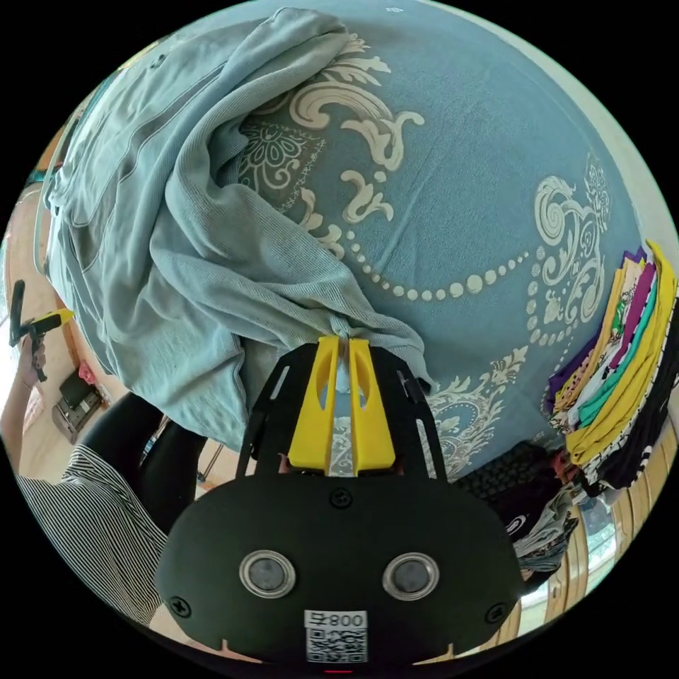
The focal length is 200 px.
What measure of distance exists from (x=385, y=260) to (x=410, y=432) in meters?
0.148

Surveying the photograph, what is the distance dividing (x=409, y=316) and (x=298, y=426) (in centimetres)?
16.1

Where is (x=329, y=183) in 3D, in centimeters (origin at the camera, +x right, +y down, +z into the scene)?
(-0.9, -13.5, 13.3)

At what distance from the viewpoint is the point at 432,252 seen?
157mm

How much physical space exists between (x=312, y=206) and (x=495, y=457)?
0.588 m

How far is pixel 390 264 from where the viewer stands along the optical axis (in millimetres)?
168

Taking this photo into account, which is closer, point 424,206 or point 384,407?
point 384,407

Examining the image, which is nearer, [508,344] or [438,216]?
[438,216]

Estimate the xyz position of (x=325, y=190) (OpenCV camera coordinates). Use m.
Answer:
(-0.012, -0.130, 0.137)

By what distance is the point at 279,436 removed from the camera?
6.6cm

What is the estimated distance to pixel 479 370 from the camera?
0.217 metres

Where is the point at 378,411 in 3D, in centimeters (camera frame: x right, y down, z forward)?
(1.5, 2.6, 7.6)

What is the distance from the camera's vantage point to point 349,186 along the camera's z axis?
134mm

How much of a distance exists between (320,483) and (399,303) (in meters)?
0.172

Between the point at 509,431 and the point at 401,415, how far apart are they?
406 mm

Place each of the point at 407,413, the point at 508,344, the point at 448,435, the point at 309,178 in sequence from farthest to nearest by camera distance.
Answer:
1. the point at 448,435
2. the point at 508,344
3. the point at 309,178
4. the point at 407,413

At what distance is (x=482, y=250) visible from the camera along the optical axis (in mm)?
149

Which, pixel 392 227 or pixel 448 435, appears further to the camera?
pixel 448 435

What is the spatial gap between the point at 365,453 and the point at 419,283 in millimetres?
162

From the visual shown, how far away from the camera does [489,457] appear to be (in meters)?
0.339

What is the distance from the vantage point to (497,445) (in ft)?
1.029

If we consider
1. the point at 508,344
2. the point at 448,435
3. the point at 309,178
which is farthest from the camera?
the point at 448,435

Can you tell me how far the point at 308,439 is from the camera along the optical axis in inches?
2.58
